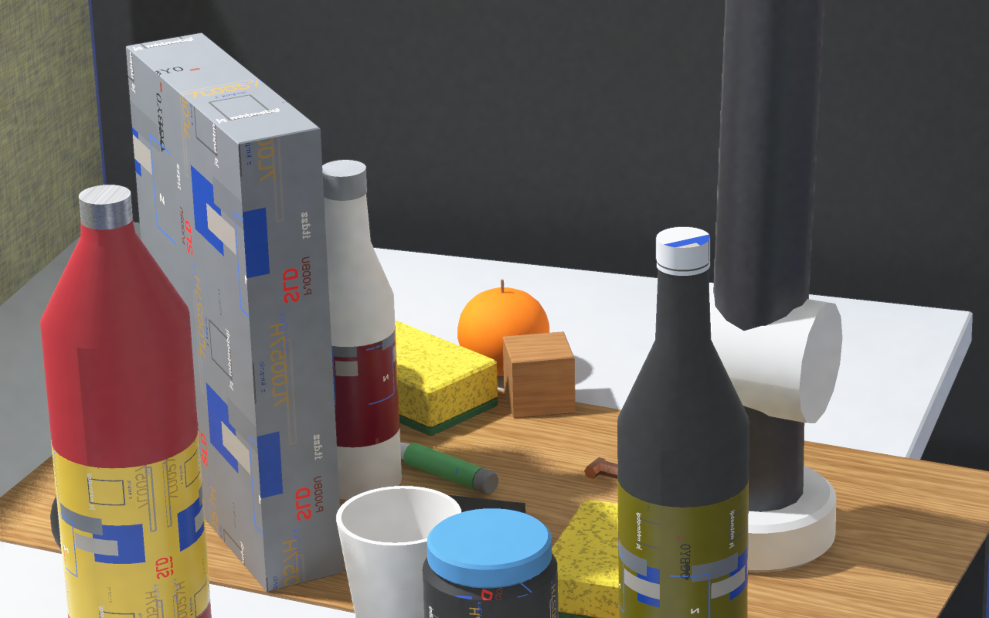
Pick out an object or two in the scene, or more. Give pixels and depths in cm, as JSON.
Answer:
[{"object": "cube", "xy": [538, 375], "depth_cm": 217.0}, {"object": "box", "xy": [245, 297], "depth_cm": 187.9}]

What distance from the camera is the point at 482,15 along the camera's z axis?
2429 mm

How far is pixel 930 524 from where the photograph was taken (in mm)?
2021

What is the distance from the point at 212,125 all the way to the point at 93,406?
203 mm

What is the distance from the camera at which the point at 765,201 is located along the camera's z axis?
6.204 ft

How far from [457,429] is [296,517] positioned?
246mm

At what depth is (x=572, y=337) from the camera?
90.97 inches

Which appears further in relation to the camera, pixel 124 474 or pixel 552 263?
pixel 552 263

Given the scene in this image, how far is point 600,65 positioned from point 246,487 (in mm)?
605

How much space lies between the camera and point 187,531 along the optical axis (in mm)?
1830

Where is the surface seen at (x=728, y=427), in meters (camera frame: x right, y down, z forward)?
(0.133, 0.067, 1.728)

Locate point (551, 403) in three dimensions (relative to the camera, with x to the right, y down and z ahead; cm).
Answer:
(4.1, 6.8, 218.0)

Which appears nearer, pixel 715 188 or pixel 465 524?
pixel 465 524

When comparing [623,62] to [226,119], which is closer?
[226,119]

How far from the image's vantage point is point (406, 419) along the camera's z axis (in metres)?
2.17

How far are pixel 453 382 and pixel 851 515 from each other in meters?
0.31

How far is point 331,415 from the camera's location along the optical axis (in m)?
1.93

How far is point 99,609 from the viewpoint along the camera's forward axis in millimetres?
1834
